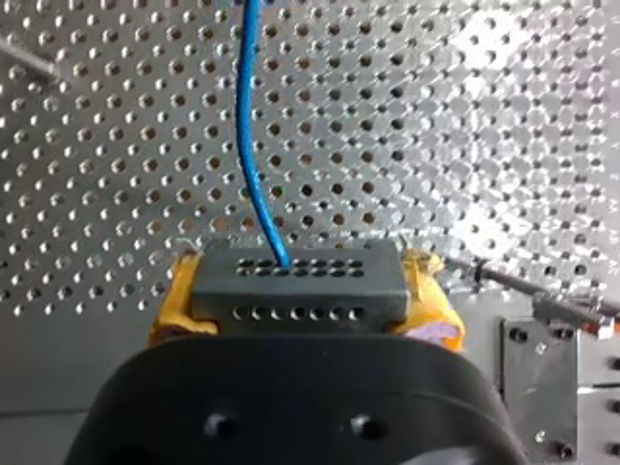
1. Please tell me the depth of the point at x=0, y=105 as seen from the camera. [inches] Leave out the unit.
15.1
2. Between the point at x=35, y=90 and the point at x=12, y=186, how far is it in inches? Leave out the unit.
2.6
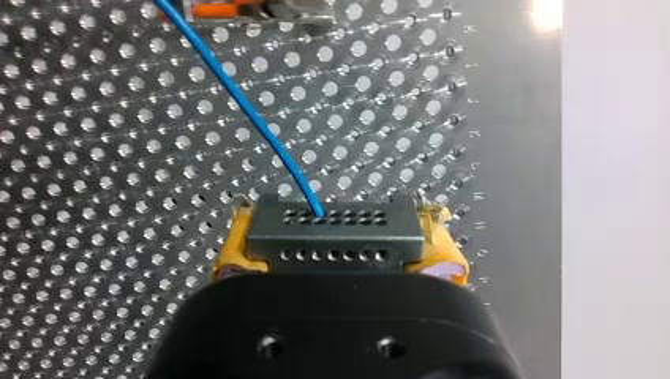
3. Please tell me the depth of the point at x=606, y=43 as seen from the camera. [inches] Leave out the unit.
12.0
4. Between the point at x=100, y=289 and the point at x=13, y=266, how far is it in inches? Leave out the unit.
2.7
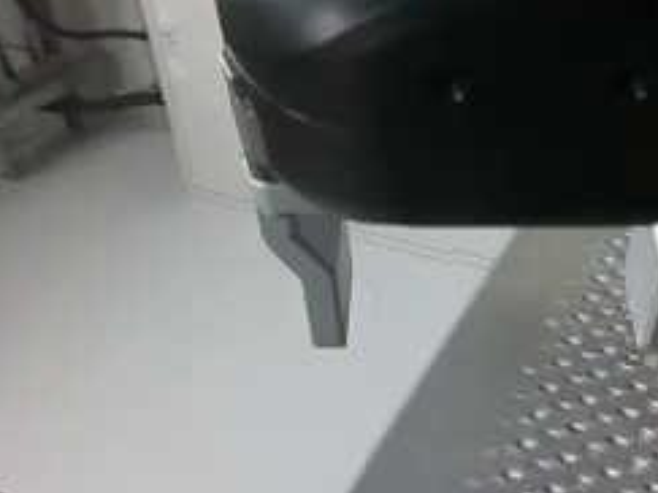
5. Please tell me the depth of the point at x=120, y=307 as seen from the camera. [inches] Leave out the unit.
62.9
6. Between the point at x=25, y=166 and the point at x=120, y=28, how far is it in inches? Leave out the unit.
15.2
